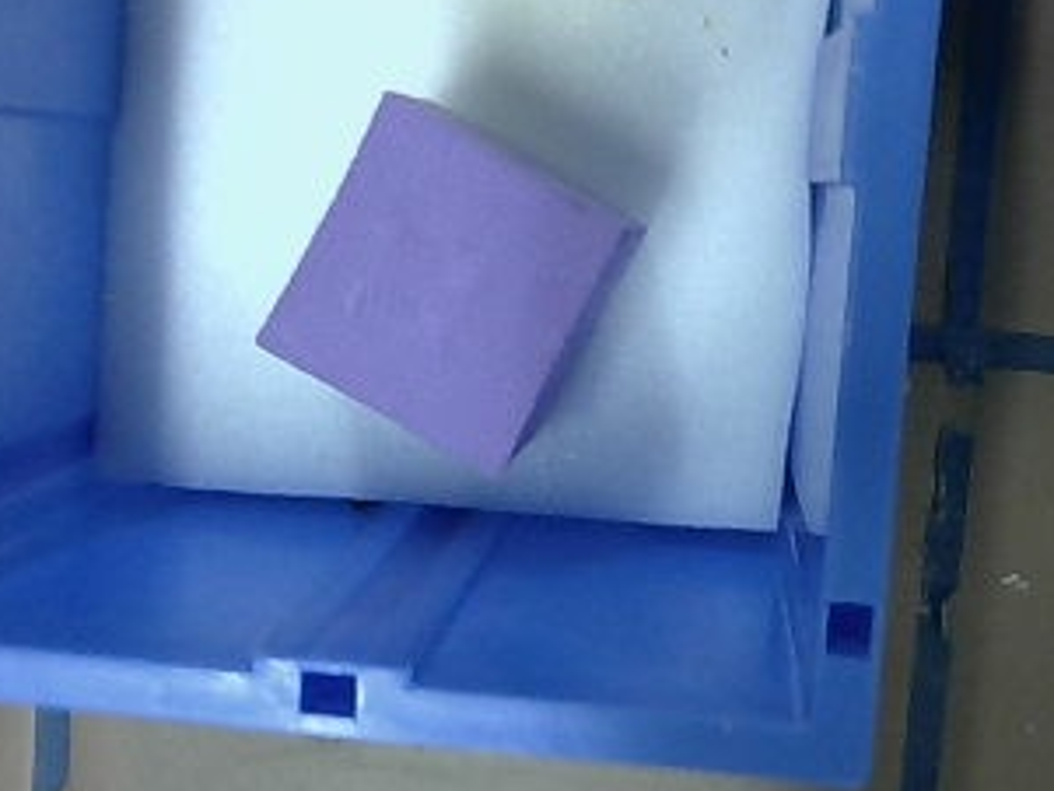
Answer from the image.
Q1. With the gripper opened to 0.04 meters, will the purple block at 456,271 fit between the fingers?
(1) No (2) Yes
A1. (1)

Q2. How far from the camera would you say the purple block at 456,271 is?
(1) 0.581 meters (2) 0.986 meters (3) 0.201 meters (4) 0.342 meters
A2. (4)

